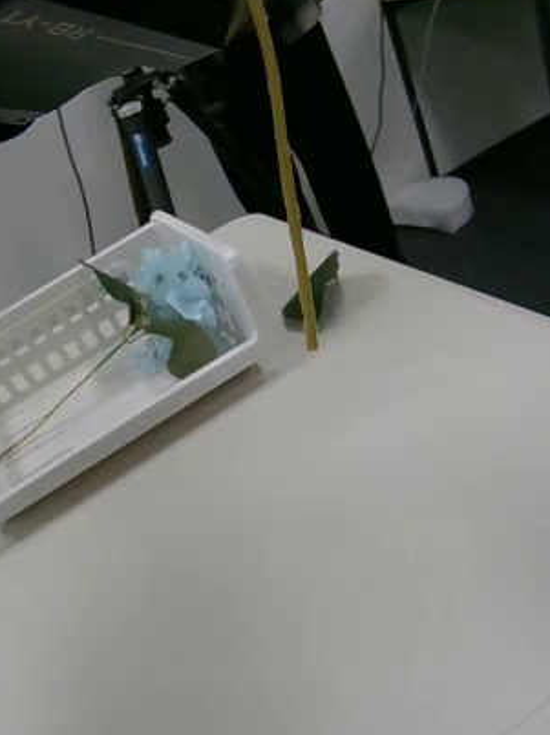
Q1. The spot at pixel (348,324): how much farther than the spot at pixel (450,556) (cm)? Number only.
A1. 29.0

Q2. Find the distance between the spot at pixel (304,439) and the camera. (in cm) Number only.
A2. 61.1

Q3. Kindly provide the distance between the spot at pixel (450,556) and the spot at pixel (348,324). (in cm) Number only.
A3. 33.5

